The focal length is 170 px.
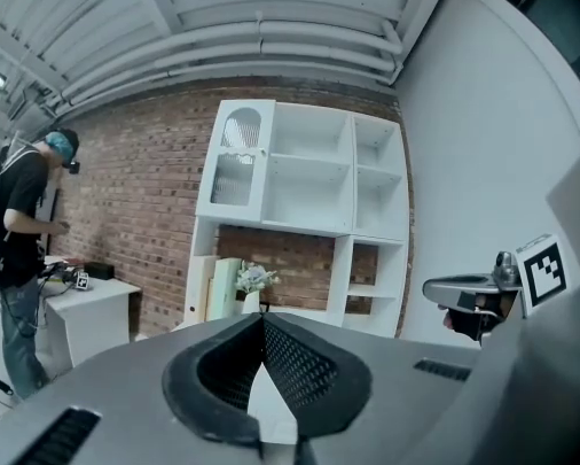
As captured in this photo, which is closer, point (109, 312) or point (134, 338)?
point (109, 312)

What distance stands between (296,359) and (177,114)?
168.6cm

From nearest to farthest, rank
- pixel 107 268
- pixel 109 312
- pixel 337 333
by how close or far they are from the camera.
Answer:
pixel 337 333, pixel 109 312, pixel 107 268

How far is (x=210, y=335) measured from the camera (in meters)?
0.07

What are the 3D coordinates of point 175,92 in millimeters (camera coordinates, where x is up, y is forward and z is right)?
(1271, 1072, -973)

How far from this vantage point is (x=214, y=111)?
1077 millimetres

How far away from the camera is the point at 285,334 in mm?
84

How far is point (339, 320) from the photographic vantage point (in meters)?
0.74

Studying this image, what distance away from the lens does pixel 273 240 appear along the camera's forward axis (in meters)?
1.03

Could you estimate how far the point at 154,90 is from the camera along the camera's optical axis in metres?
1.06

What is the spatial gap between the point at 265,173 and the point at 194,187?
600 mm

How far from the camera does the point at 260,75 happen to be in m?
1.14

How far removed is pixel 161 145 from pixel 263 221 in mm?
1109

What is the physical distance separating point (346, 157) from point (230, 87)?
3.711 feet

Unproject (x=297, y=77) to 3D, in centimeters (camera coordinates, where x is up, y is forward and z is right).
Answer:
(128.6, 116.1, 11.0)

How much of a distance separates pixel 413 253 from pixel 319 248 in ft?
2.21

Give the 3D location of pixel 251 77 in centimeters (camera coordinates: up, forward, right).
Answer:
(130.9, 113.3, -27.5)

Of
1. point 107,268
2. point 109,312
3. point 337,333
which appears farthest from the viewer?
point 107,268

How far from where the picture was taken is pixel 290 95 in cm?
113.4

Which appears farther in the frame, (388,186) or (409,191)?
(409,191)

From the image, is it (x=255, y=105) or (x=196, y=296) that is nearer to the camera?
(x=196, y=296)

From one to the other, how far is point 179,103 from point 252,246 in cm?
136.3

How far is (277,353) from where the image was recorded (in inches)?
3.46
